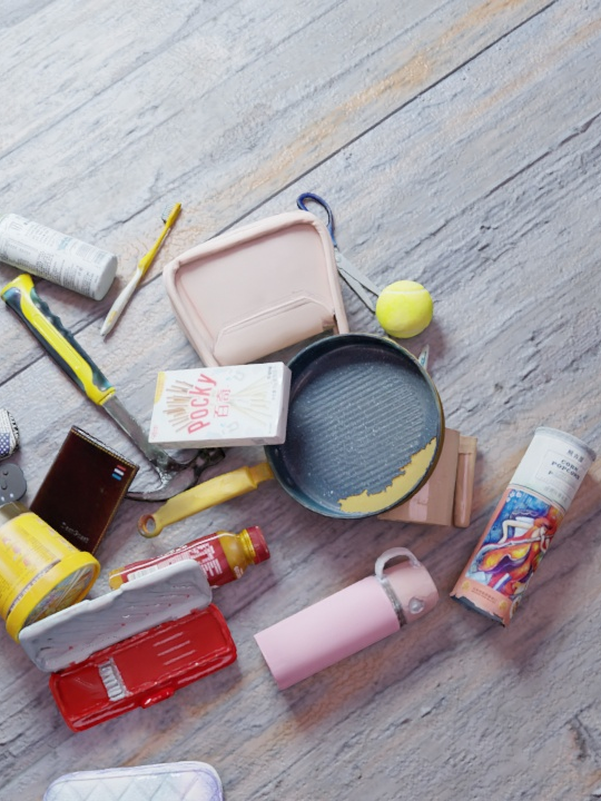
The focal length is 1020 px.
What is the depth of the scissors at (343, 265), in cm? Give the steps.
Edge pixels: (303, 192), (375, 309)
Actual size across the view ≈ 16.4 cm
Size in pixels = sqrt((375 - 303)^2 + (309 - 192)^2) = 137 px
Distance = focal length * actual size / size in pixels = 1020 * 16.4 / 137 = 122.1 cm
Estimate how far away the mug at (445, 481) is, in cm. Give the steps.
Edge pixels: (377, 517), (470, 517)
Actual size across the view ≈ 10.1 cm
Size in pixels = 470 - 377 = 93 px
Distance = focal length * actual size / size in pixels = 1020 * 10.1 / 93 = 110.8 cm
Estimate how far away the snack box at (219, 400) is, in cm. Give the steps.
Edge pixels: (152, 409), (289, 401)
Actual size across the view ≈ 14.9 cm
Size in pixels = sqrt((289 - 152)^2 + (409 - 401)^2) = 137 px
Distance = focal length * actual size / size in pixels = 1020 * 14.9 / 137 = 110.9 cm
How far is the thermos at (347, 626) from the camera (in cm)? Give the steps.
Edge pixels: (267, 666), (427, 570)
Actual size across the view ≈ 20.0 cm
Size in pixels = sqrt((427 - 267)^2 + (666 - 570)^2) = 187 px
Distance = focal length * actual size / size in pixels = 1020 * 20.0 / 187 = 109.1 cm
